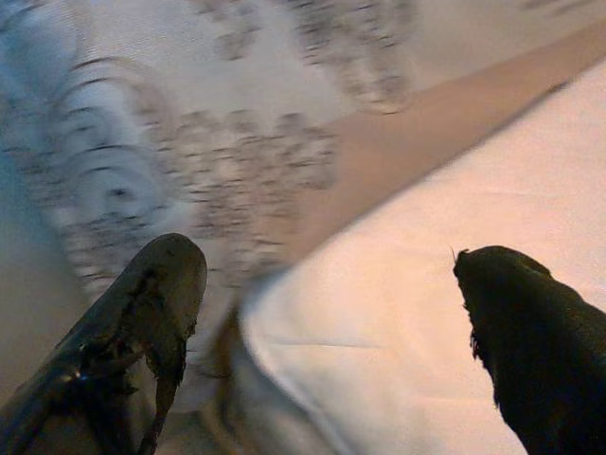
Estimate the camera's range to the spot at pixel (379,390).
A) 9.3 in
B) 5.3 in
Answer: A
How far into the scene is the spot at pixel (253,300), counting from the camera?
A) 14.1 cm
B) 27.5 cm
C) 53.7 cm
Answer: B
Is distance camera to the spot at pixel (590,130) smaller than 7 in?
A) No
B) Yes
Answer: A
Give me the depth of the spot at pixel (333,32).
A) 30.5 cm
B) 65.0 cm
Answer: A
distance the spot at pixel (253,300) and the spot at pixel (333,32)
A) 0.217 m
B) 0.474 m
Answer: A
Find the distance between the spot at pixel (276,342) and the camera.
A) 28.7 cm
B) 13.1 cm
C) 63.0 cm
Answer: A
